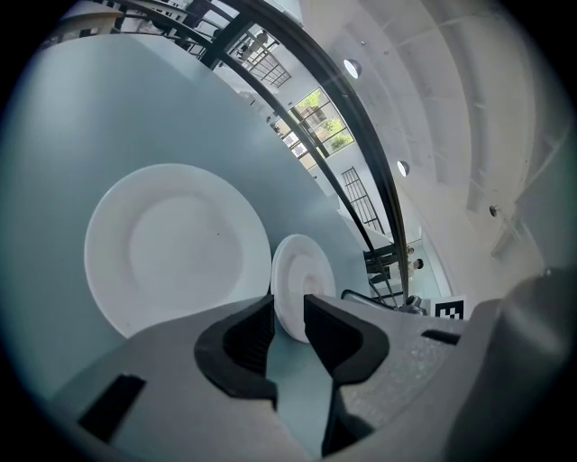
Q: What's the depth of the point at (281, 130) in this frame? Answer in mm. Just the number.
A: 6361
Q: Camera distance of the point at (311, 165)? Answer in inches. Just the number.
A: 295.6
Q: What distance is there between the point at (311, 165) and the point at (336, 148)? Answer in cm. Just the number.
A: 172.2
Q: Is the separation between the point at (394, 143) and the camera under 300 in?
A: Yep.
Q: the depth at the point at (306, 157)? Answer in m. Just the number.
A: 7.261
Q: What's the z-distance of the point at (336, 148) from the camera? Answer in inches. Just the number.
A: 259.5
